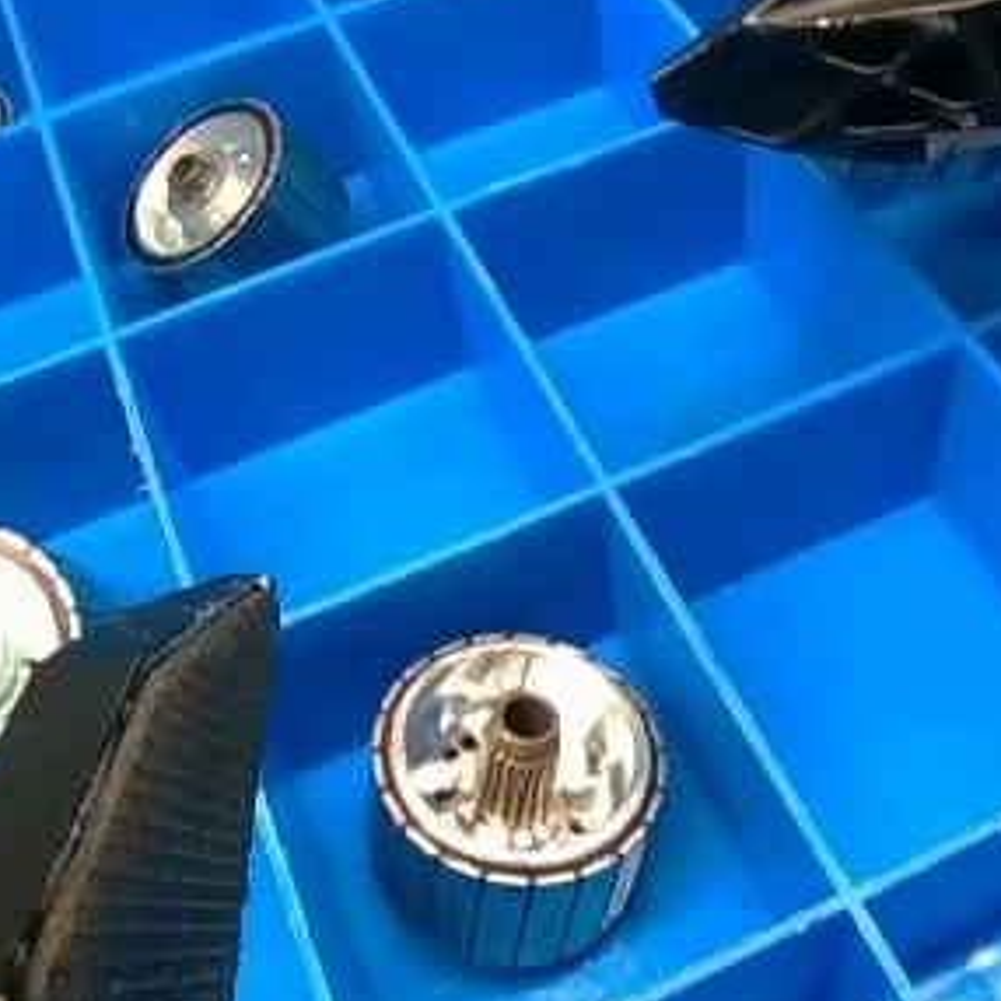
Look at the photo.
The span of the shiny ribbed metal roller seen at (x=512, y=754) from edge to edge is 3.5 centimeters.
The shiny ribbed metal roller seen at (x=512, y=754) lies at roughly 16.7 centimeters from the camera.
